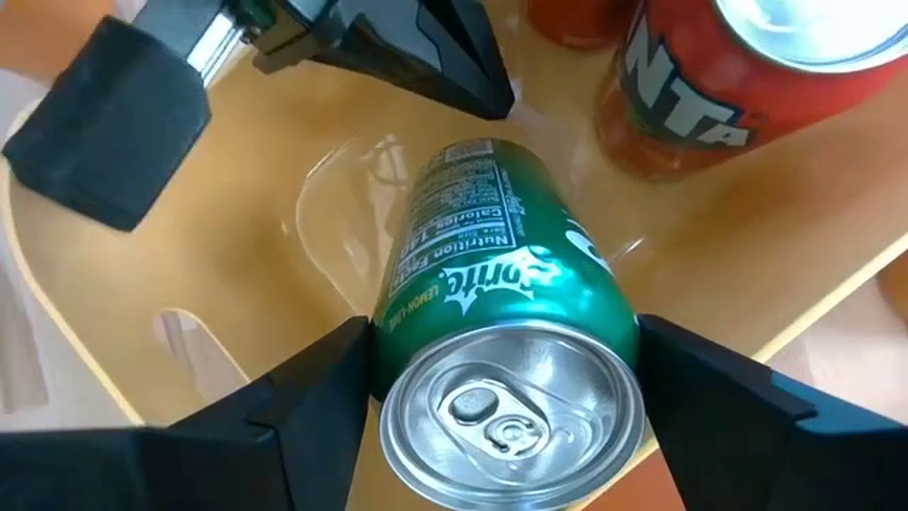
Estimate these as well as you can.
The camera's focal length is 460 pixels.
Say how far the tool tip is from the green aluminium soda can near (500, 383).
A: 4.1 cm B: 2.3 cm
=> B
